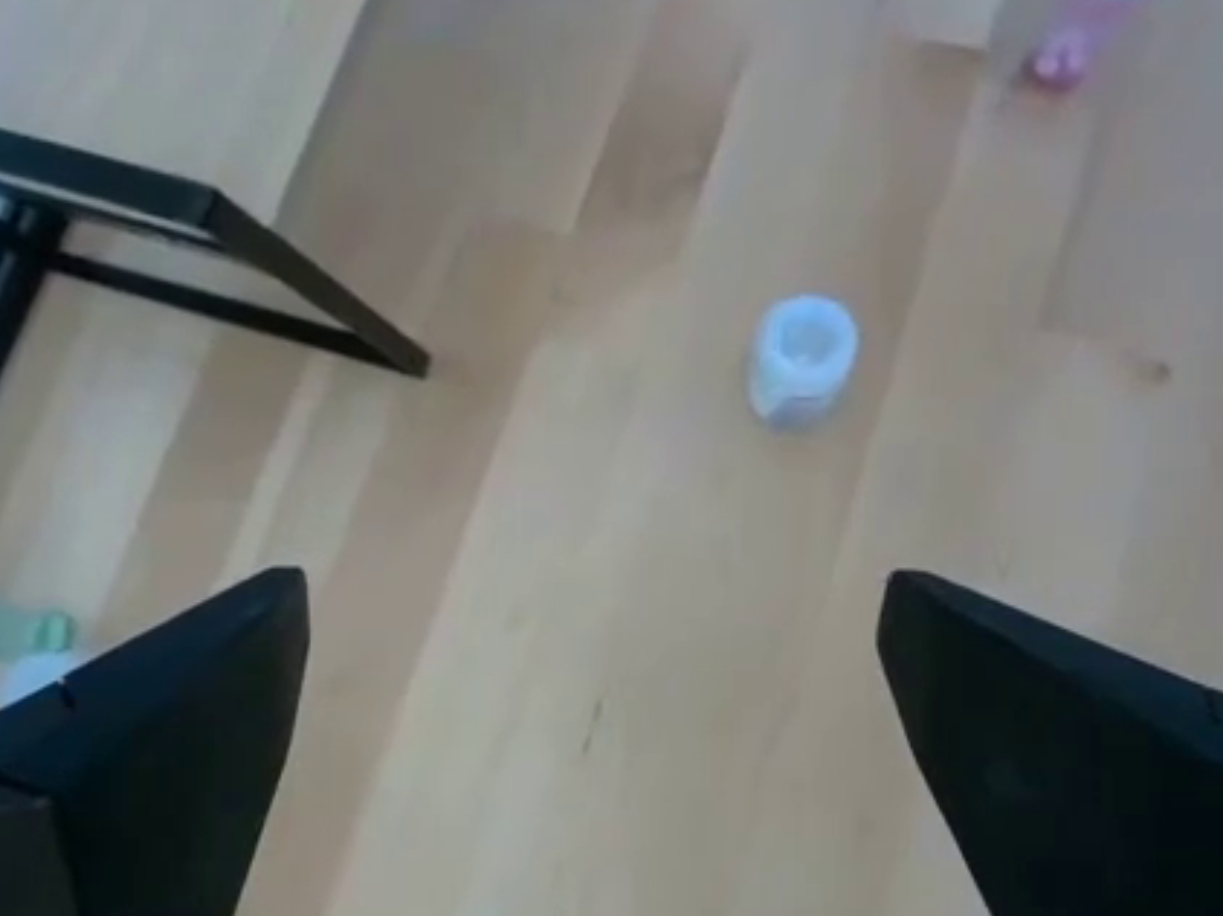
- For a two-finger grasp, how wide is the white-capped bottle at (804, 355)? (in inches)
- 1.3 inches.
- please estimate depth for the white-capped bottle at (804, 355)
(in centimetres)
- 32.6 centimetres.
